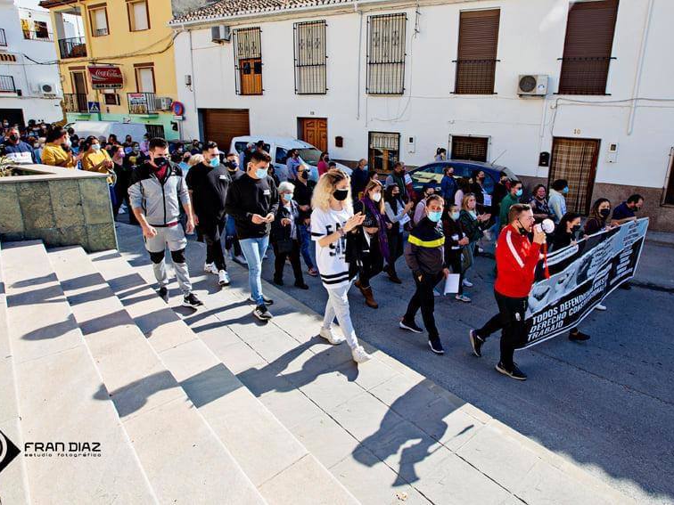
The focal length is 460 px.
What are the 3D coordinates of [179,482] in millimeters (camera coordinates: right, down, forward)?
(-903, 1320, 2608)

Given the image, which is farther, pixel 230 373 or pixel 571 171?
pixel 571 171

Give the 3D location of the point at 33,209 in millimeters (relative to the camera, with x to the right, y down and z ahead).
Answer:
(-3887, -548, 5780)

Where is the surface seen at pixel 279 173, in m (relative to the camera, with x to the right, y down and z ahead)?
(-1.67, -2.30, 13.26)

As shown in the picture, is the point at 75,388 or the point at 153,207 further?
the point at 153,207

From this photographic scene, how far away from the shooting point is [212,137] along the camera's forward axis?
20.0 m

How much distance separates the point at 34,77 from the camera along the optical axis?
30.4 m

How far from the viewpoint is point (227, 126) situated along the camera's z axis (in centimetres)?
1927

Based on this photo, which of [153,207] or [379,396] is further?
[153,207]

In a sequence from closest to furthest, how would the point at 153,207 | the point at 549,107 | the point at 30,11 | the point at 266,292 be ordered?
the point at 153,207
the point at 266,292
the point at 549,107
the point at 30,11

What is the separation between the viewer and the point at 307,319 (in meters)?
5.54

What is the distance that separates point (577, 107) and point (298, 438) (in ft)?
38.4

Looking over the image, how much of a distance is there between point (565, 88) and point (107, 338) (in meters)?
12.3

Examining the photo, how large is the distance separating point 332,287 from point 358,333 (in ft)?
4.99

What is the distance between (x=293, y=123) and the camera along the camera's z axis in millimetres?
17019

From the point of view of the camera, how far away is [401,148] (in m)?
14.8

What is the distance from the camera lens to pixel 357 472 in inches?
126

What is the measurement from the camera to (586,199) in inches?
478

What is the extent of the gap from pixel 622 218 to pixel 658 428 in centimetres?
387

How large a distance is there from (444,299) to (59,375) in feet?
17.2

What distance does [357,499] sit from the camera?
294cm

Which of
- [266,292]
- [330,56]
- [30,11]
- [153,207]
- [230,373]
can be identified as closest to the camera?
[230,373]

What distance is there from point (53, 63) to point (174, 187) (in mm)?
32953
